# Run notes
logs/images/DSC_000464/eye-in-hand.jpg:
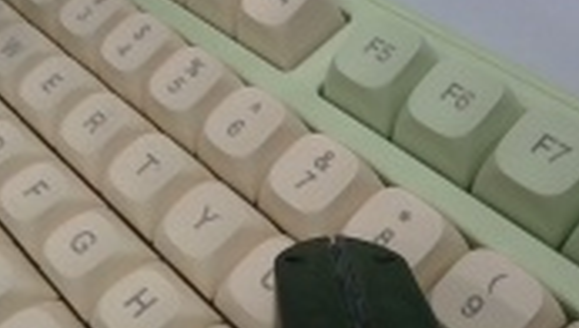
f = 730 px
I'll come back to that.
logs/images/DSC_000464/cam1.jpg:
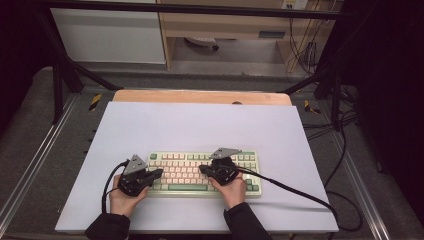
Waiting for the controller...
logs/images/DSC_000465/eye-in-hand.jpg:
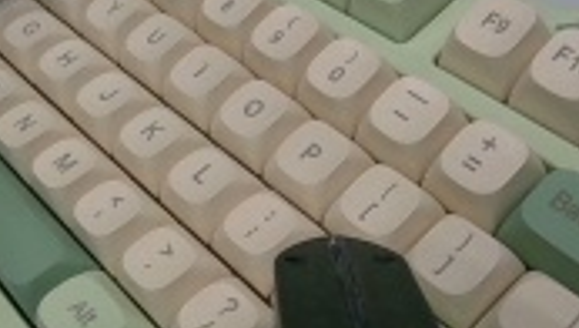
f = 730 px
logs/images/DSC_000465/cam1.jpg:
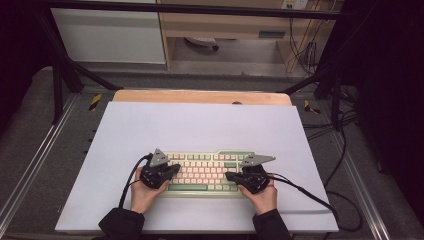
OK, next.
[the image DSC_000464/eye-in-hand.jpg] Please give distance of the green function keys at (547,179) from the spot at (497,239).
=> 12 mm
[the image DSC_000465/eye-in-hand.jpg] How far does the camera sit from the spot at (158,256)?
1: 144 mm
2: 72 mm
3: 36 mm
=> 1: 144 mm
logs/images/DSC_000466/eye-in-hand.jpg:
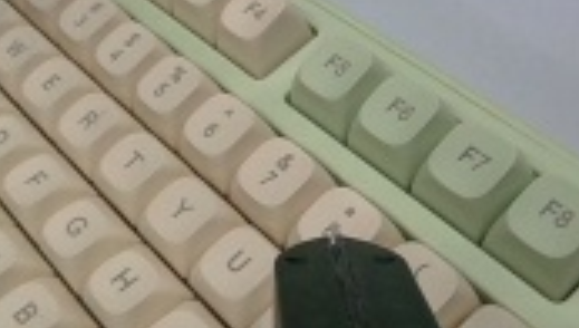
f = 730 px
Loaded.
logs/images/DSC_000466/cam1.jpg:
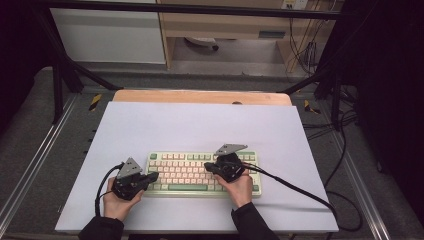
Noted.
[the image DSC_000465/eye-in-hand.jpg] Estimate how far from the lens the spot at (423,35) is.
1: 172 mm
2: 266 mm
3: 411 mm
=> 1: 172 mm
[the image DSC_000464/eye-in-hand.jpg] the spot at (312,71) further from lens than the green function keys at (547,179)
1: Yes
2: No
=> 1: Yes
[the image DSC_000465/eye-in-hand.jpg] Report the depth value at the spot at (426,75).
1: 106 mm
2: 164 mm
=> 2: 164 mm
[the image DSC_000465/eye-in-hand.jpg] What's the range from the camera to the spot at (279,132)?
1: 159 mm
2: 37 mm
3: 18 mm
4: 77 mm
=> 1: 159 mm
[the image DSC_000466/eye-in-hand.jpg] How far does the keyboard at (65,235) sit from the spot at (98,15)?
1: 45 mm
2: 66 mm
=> 2: 66 mm
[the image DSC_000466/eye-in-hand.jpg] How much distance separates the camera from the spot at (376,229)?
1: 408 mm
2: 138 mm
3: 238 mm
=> 2: 138 mm
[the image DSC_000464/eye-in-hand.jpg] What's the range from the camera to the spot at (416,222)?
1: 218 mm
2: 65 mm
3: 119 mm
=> 3: 119 mm
